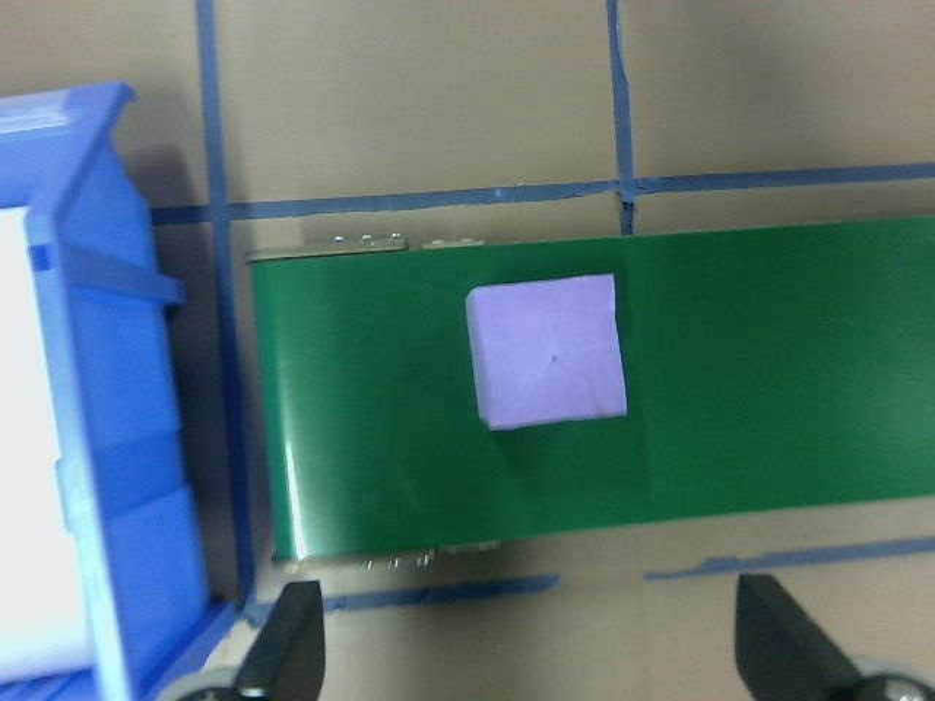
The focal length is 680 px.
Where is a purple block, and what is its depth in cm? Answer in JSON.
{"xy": [544, 336], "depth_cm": 31.7}
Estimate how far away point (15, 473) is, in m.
0.363
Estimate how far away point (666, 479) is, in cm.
34.1
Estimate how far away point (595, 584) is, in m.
0.411
